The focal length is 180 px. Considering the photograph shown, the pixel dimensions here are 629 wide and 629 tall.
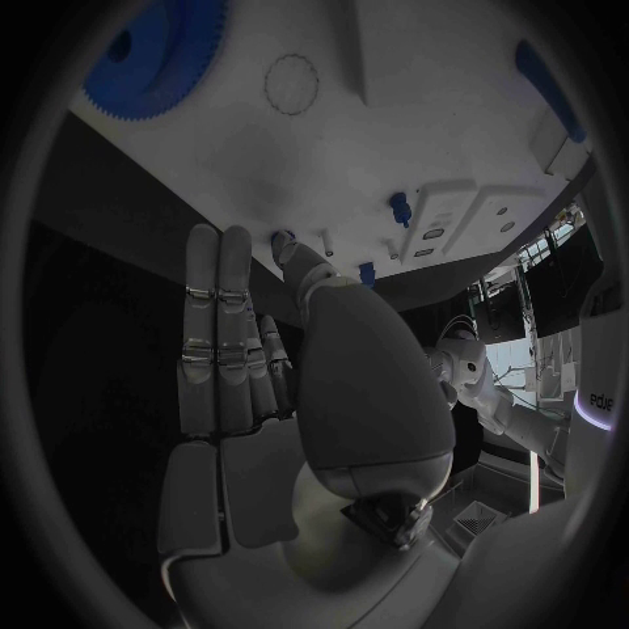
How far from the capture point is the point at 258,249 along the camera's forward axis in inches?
6.23

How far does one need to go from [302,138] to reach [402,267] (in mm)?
226

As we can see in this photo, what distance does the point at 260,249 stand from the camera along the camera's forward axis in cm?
15.9

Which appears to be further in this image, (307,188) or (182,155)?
(307,188)

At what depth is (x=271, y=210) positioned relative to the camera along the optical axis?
0.118m

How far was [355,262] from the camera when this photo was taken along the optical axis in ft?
0.706

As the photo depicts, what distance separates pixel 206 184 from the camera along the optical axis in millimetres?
85

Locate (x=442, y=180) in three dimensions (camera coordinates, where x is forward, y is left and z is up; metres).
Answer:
(0.097, -0.101, 0.081)

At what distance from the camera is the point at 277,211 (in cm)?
12.0

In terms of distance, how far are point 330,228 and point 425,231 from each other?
9.6 cm

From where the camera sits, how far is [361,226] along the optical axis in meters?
0.149

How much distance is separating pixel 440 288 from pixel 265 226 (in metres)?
0.479

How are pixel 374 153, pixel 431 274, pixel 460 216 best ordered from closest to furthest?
pixel 374 153 → pixel 460 216 → pixel 431 274

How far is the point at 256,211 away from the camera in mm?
116

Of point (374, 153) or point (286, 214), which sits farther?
point (286, 214)

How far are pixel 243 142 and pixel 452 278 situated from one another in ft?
1.465

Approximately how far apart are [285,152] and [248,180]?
0.027 meters

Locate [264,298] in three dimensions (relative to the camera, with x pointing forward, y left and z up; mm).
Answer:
(299, 80, 21)

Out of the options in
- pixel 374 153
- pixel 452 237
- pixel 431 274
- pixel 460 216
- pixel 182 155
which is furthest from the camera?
pixel 431 274

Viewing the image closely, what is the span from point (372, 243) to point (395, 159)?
0.302 feet

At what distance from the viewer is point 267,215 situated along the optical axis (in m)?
0.122

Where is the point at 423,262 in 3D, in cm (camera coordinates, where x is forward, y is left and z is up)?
(22.4, -16.7, 5.9)

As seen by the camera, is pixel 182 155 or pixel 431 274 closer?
pixel 182 155
